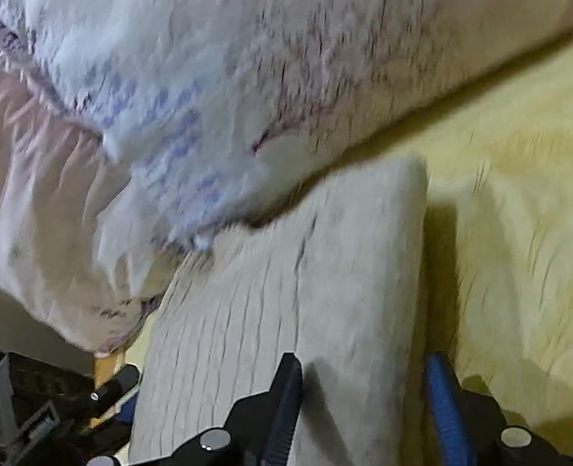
more distant: the point at (557, 98) or the point at (201, 79) = the point at (201, 79)
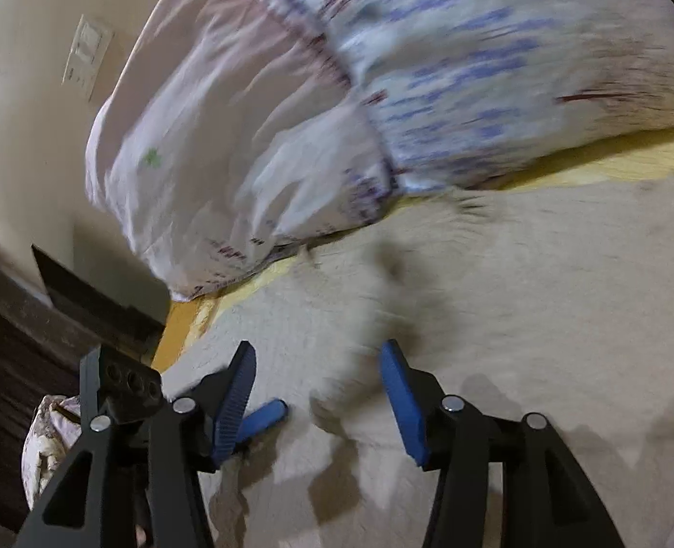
more distant: the point at (247, 478) or the point at (406, 516) = the point at (247, 478)
